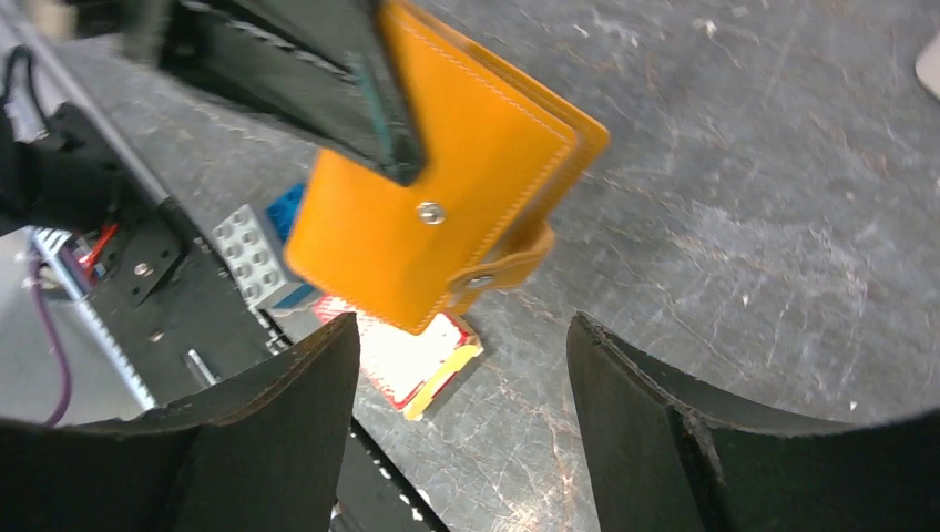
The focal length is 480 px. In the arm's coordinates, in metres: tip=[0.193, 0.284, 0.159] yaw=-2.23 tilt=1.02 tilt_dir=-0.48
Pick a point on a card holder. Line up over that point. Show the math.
Card holder: at (399, 248)
Spot straight below the gripper: (536, 320)
Error right in the image ≈ -0.029 m
Error up in the image ≈ 0.026 m
Image right, in the arm's axes = (cos(yaw), sin(yaw)) = (cos(-2.23), sin(-2.23)) = (-0.612, -0.790)
Image up, in the arm's axes = (-sin(yaw), cos(yaw)) = (0.790, -0.612)
Move = error right × image right + error up × image up = -0.029 × (-0.612, -0.790) + 0.026 × (0.790, -0.612) = (0.038, 0.007) m
Target = tip + move = (0.193, 0.284) + (0.038, 0.007) = (0.231, 0.291) m
Length of the move = √(0.038² + 0.007²) = 0.039 m
Lined up before moving (within 0.02 m)? 0.039 ≥ 0.02, so no
